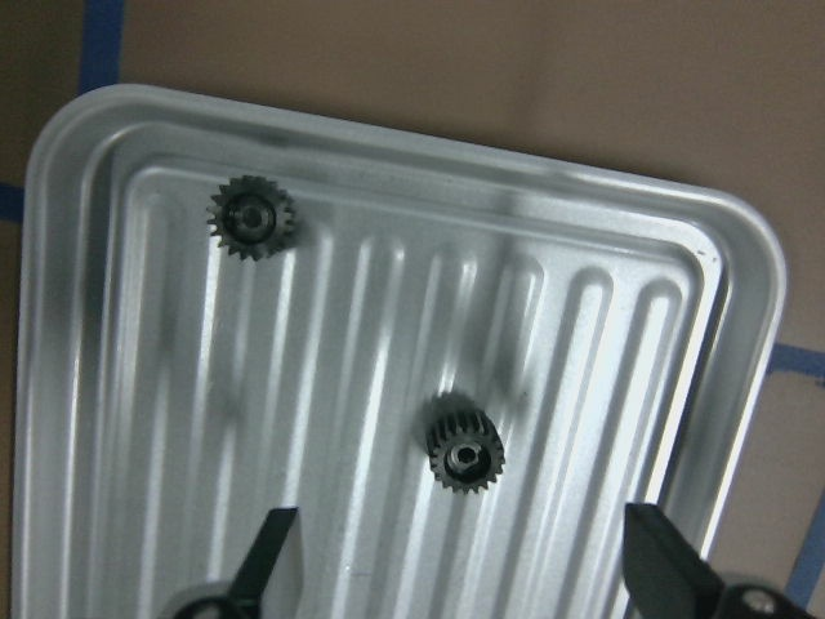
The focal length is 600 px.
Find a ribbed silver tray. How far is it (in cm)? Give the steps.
Pixel: (413, 147)
Edge pixels: (19, 352), (770, 352)
Span in pixels = 770 - 19 = 751 px
True span ≈ 20.4 cm
Distance = focal length × true span / span in pixels = 600 × 20.4 / 751 = 16.3 cm
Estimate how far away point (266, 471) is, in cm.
17.9
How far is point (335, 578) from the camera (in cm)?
18.7
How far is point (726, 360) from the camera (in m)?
0.174
